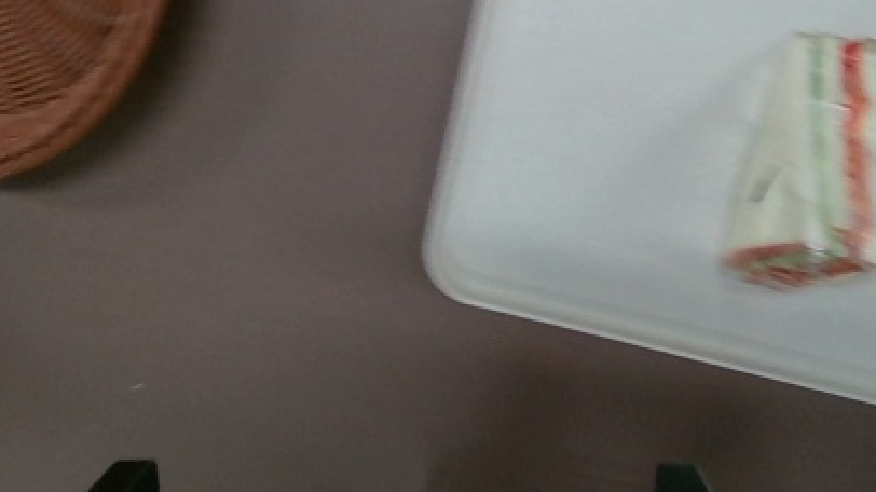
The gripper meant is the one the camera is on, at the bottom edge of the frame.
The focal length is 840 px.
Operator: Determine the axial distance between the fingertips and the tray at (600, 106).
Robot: 33.7 cm
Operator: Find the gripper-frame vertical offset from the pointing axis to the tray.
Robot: up: 5.3 cm
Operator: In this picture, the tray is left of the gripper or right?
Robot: right
